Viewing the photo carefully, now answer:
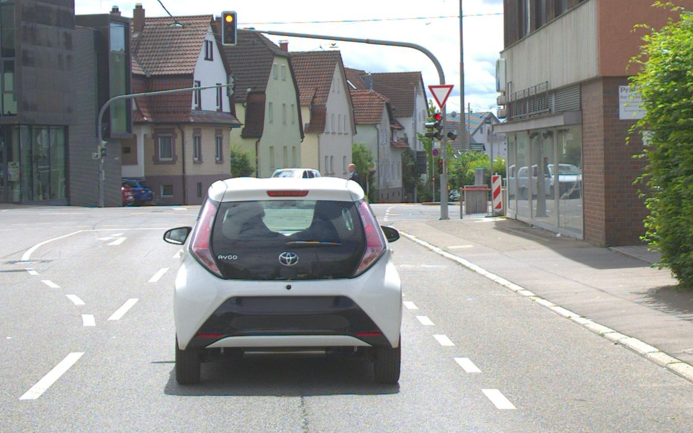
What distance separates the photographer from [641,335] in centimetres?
1540

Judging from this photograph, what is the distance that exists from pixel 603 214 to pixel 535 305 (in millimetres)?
12985

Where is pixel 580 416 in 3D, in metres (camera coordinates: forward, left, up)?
(10.74, -1.47, -1.25)

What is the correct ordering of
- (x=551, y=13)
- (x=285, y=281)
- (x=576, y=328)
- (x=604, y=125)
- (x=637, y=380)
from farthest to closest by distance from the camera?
(x=551, y=13) → (x=604, y=125) → (x=576, y=328) → (x=637, y=380) → (x=285, y=281)

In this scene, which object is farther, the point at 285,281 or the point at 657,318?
the point at 657,318

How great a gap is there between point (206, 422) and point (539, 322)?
24.3ft

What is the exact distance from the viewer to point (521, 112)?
45.0 m

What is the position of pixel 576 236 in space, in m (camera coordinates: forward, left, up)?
(33.77, -4.55, -0.40)

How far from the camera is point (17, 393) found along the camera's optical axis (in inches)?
464

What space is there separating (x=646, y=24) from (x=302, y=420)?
20.7 m

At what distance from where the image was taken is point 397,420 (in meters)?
10.5

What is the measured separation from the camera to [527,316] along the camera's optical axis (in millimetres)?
17980

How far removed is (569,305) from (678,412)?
832cm

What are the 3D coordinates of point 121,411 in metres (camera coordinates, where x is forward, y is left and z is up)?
(10.82, 1.42, -1.23)

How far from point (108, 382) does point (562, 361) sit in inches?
146

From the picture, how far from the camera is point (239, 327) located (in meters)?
11.3

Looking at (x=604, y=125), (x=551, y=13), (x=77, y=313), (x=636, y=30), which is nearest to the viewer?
(x=77, y=313)

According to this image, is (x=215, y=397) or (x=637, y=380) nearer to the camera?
(x=215, y=397)

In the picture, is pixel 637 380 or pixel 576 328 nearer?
pixel 637 380

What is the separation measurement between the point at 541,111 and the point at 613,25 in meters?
10.6

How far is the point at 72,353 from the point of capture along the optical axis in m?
14.3

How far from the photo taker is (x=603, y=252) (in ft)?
95.7

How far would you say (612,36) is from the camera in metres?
30.0
